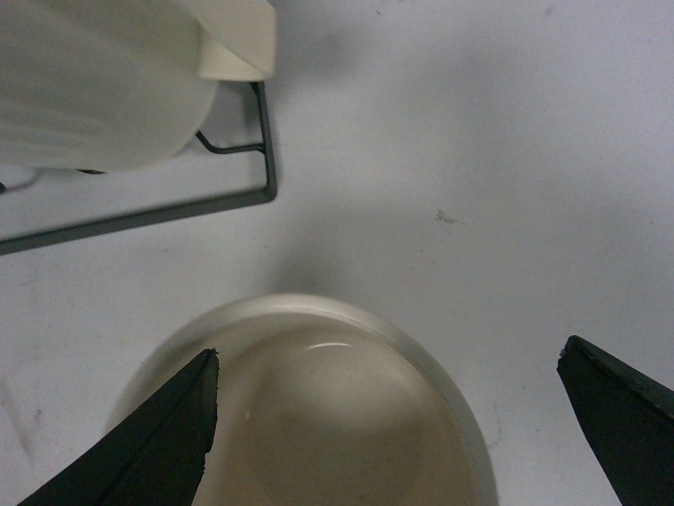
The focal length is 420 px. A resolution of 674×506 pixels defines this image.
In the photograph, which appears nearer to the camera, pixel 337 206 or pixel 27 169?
pixel 337 206

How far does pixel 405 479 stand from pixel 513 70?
19.2cm

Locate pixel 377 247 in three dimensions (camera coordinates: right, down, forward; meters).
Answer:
(0.018, -0.005, 0.191)

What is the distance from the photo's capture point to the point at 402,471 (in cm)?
16.8

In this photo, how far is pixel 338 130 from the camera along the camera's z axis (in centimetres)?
20.7

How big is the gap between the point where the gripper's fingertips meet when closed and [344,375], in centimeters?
8.5

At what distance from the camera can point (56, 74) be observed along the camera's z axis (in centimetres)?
8.3

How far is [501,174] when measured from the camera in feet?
0.63

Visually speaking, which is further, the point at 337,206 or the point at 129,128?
the point at 337,206

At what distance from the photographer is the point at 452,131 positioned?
199 mm

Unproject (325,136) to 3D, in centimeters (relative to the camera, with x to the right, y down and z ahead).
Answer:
(-0.6, -6.0, 20.7)

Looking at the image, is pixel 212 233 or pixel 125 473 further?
pixel 212 233

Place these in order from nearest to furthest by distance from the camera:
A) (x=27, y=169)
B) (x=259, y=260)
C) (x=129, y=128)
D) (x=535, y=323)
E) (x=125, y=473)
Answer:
(x=125, y=473) → (x=129, y=128) → (x=535, y=323) → (x=259, y=260) → (x=27, y=169)

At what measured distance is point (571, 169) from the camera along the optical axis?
188mm

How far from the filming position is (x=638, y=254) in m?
0.18

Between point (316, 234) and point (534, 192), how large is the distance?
0.10 m

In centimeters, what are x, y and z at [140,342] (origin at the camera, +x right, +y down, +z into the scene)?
(-9.2, 3.9, 19.6)

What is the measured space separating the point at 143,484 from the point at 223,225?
5.78 inches

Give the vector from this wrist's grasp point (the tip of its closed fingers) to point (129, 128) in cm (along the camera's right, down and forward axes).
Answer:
(-6.6, -5.9, 1.6)

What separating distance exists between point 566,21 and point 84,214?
25.9 centimetres

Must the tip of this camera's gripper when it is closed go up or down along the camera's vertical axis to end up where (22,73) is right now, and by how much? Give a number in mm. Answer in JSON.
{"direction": "up", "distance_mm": 56}

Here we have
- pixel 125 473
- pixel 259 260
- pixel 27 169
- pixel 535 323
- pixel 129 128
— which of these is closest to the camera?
pixel 125 473

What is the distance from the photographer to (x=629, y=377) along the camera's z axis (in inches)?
3.19

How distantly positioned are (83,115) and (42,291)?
15.0 cm

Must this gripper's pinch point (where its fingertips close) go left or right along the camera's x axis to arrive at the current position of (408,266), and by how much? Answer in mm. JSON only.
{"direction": "right", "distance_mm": 24}

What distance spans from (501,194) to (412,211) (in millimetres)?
41

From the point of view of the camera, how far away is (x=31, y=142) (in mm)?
94
